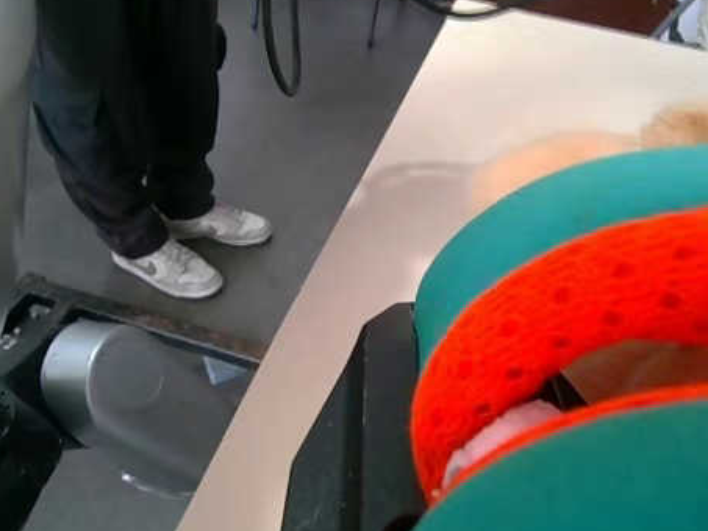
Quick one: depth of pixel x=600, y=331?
6.2 cm

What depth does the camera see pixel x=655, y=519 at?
4.9 cm

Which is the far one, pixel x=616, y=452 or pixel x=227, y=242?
pixel x=227, y=242

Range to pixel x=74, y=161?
94.9 cm

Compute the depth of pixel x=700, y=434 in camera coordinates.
4.9 cm

